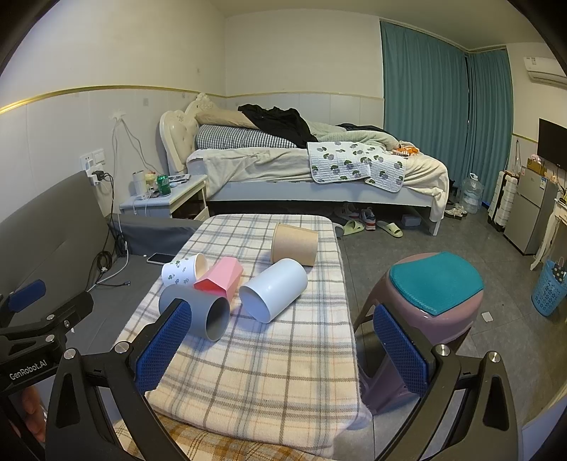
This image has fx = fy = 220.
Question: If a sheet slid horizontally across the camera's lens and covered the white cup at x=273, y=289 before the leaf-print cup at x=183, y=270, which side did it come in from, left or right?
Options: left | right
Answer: right

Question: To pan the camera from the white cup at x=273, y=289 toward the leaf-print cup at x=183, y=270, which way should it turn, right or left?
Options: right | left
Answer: left

